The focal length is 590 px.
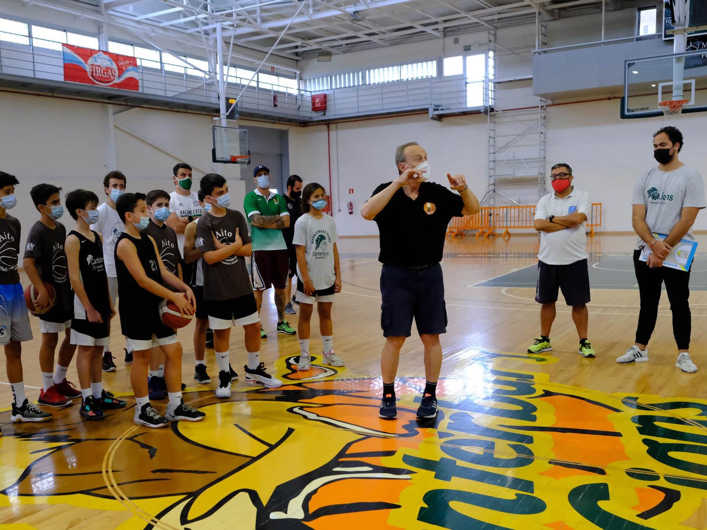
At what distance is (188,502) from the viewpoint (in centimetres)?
285

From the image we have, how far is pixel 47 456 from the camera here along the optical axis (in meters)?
3.47

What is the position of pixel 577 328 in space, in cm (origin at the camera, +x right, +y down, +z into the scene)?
(209, 59, 554)

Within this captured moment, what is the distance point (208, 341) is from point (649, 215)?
4342 mm

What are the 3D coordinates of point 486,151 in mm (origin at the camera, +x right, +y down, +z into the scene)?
(5122, -4386, 22795)

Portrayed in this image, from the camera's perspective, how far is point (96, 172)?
17989mm

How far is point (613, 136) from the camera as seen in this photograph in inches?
804

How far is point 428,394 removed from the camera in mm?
3871

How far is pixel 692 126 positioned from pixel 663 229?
17.1 metres

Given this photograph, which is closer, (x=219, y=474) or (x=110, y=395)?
(x=219, y=474)

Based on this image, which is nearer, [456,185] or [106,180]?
[456,185]

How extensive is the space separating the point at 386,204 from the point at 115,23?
1799 centimetres

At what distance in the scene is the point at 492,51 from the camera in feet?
72.7

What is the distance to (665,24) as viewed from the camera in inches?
675

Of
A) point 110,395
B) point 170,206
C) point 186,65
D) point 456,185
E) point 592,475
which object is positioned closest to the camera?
point 592,475

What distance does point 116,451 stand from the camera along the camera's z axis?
3502mm

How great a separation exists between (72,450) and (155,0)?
62.5 feet

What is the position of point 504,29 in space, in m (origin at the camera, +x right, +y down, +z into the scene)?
(5.64, -8.80, 22.03)

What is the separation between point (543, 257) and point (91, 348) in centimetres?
403

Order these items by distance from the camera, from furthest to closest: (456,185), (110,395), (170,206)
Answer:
(170,206), (110,395), (456,185)

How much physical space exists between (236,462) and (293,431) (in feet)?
1.73

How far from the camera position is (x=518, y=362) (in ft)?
17.3
